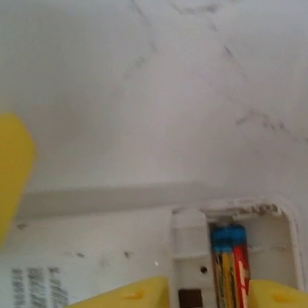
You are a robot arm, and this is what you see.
To be in line with the remote control at (79, 273), the fingertips should slide 1.8 in to the left.
Along the gripper's pointing direction, the remote control at (79, 273) lies ahead of the fingertips by 1.2 in.
